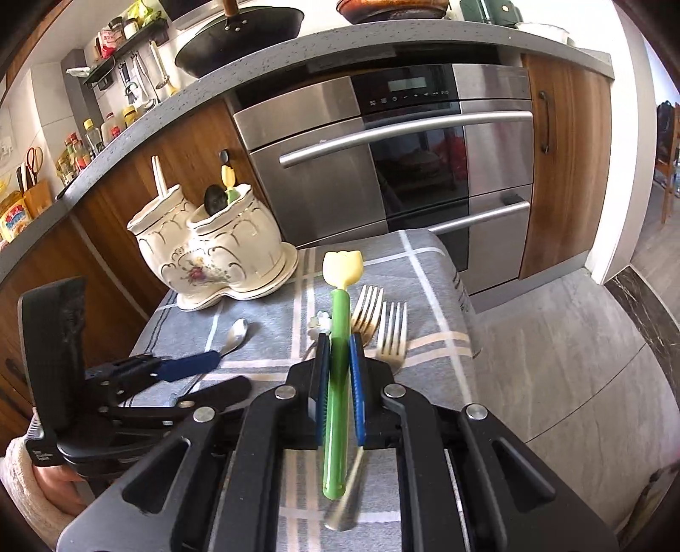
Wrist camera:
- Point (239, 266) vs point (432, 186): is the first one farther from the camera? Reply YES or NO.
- NO.
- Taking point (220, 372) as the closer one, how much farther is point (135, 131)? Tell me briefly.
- By about 60 millimeters.
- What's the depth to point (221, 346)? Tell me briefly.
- About 261 millimeters from the camera.
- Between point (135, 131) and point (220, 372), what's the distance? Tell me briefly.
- About 421 millimeters, straight-line.
